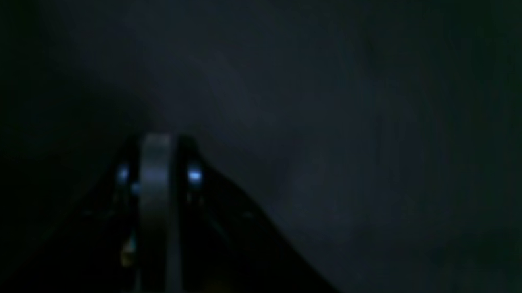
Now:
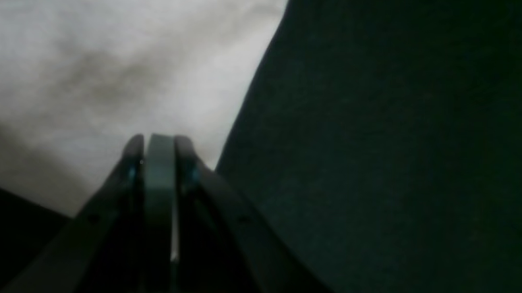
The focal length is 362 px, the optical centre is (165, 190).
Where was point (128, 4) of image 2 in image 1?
out of view
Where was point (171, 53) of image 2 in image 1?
out of view
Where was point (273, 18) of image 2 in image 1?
out of view
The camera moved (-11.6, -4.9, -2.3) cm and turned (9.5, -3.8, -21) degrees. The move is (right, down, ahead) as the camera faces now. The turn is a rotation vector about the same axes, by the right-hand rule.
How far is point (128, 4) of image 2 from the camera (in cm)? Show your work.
Match in image 1: out of view, so can't triangulate
Depth by eye ~ 15.3 cm
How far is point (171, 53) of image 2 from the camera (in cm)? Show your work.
Match in image 1: out of view, so can't triangulate
Depth by eye ~ 15.4 cm
